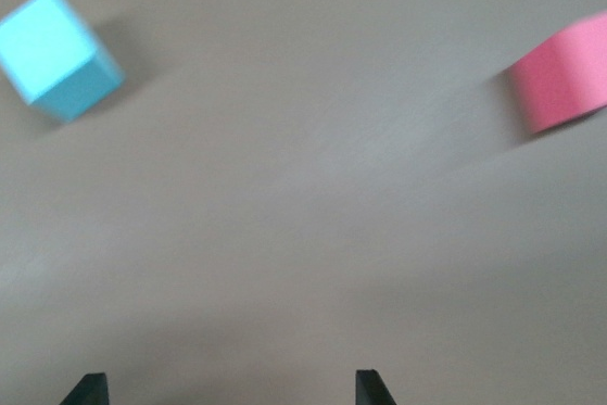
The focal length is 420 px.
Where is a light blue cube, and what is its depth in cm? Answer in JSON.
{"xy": [58, 64], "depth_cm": 30.0}
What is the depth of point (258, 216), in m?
0.348
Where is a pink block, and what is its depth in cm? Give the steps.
Position in the image: (559, 77)
Endpoints: (555, 34), (584, 114)
Size in the image = √((584 − 555)² + (114 − 34)²) = 85 px
Actual size ≈ 6.2 cm
Depth = focal length × actual size / size in the image = 420 × 6.2 / 85 = 30.6 cm
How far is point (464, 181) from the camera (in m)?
0.342
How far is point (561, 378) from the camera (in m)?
0.334
